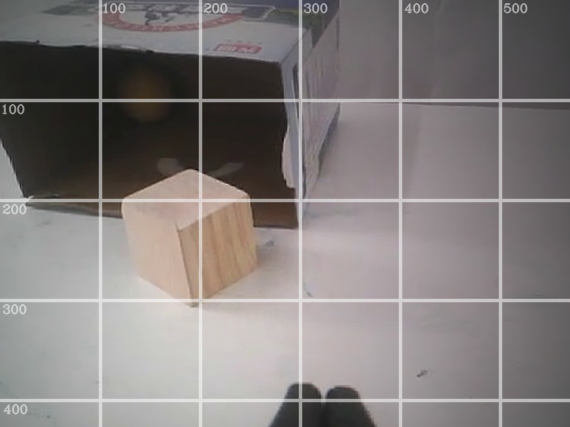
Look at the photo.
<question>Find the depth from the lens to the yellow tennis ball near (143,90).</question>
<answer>62.2 cm</answer>
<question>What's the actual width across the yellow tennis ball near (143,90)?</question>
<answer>5.6 cm</answer>
